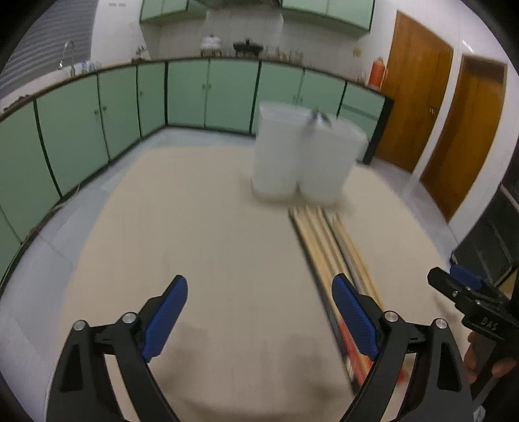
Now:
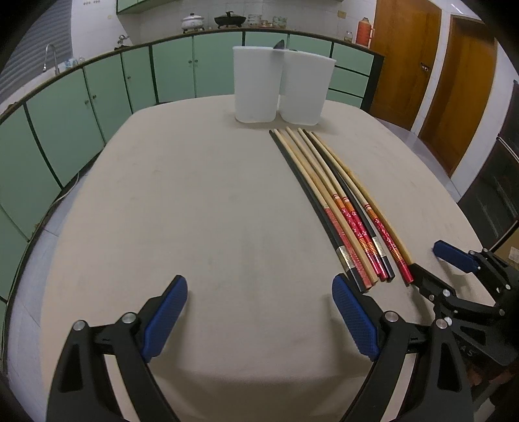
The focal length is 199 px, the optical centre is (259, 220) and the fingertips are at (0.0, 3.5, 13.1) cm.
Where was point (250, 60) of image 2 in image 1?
[278, 133]
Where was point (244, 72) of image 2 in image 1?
[269, 146]
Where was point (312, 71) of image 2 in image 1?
[337, 150]
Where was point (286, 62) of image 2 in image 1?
[314, 139]
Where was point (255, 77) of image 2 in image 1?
[280, 152]
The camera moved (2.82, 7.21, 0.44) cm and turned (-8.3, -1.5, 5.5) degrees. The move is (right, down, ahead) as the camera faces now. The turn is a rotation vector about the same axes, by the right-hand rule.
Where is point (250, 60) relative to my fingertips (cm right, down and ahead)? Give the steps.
In image 1: (278, 133)
Lens distortion: too large to triangulate
Estimated depth ≈ 19.5 cm
Right of the camera ≈ -1.1 cm
Down from the camera ≈ -20.7 cm
From the fingertips = (right, down, depth) - fingertips = (-1.1, -20.7, 19.5) - (0.0, 3.5, 13.1) = (-1.1, -24.2, 6.4) cm
If I closed now, would that point be between the fingertips? no
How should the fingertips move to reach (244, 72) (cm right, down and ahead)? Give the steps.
In image 1: (269, 146)
Lens distortion: too large to triangulate
Estimated depth ≈ 21.2 cm
Right of the camera ≈ -2.1 cm
Down from the camera ≈ -19.9 cm
From the fingertips = (right, down, depth) - fingertips = (-2.1, -19.9, 21.2) - (0.0, 3.5, 13.1) = (-2.1, -23.4, 8.1) cm
If I closed now, would that point be between the fingertips? no
